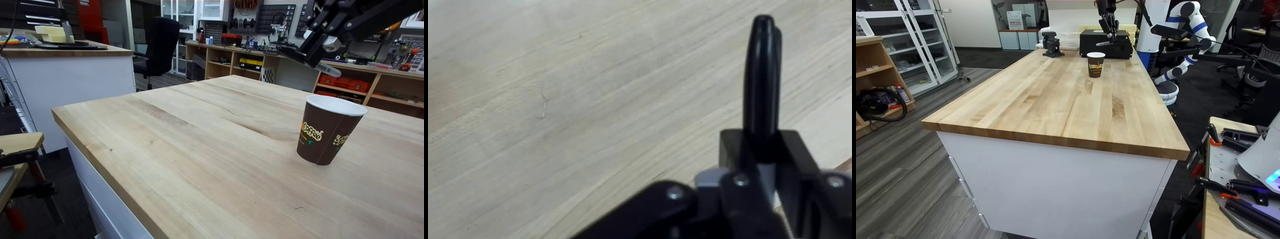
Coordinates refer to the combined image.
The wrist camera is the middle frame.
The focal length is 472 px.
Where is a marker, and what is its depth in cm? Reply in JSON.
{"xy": [763, 74], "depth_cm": 15.9}
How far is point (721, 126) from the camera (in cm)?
34.3
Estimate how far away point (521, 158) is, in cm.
31.7
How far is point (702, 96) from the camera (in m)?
0.343
